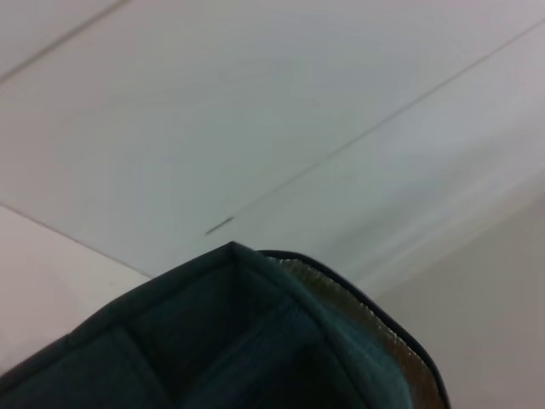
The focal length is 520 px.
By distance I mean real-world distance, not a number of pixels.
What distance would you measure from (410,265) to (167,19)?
121.3 centimetres

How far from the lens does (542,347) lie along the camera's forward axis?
1.53 metres

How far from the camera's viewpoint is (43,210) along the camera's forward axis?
49.2 centimetres

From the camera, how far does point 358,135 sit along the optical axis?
2.211 feet

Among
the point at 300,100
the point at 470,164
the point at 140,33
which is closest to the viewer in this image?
the point at 140,33

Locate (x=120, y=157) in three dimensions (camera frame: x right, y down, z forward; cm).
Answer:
(-13.5, -4.6, 48.0)

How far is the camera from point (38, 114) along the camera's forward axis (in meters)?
0.40

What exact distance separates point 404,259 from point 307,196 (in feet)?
2.29

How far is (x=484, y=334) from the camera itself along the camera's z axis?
61.92 inches

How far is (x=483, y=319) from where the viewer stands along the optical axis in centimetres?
158.3

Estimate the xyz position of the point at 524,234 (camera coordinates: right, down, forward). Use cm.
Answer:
(78.5, 8.4, 160.2)

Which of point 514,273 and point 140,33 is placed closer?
point 140,33

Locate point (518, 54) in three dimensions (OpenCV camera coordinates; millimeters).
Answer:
(337, -205, 705)

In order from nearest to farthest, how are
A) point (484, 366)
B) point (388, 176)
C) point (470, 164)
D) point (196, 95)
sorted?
point (196, 95) → point (388, 176) → point (470, 164) → point (484, 366)

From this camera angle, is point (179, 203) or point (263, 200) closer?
point (179, 203)

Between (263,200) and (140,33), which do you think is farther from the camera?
(263,200)

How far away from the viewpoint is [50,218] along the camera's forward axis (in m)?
0.51

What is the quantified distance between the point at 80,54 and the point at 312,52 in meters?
0.22

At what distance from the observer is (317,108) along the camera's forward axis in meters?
0.57

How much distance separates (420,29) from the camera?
548mm

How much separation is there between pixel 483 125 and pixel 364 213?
0.788 feet

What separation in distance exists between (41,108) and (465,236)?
1.35m

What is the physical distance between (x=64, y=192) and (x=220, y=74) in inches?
7.15
